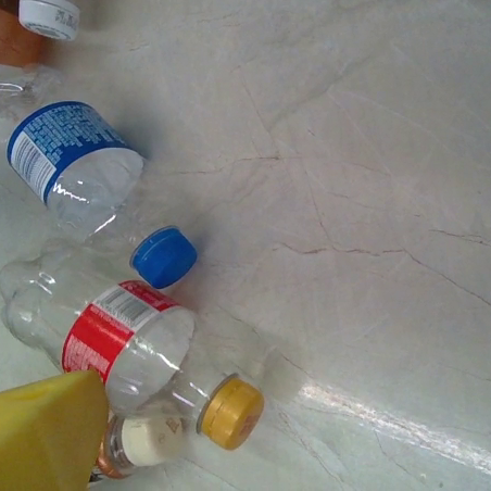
Operator: Relative to the TCP, is the blue-capped bottle at <76, 164> off to the right?
Robot: no
Operator: would 7.5 inches of forward travel leave the gripper short of the blue-capped bottle at <76, 164>
Robot: no
Operator: Need the vertical delta between the gripper's pointing axis and the blue-capped bottle at <76, 164> in gripper coordinates. (Unit: inches)
Robot: A correction of 0.3 inches up.
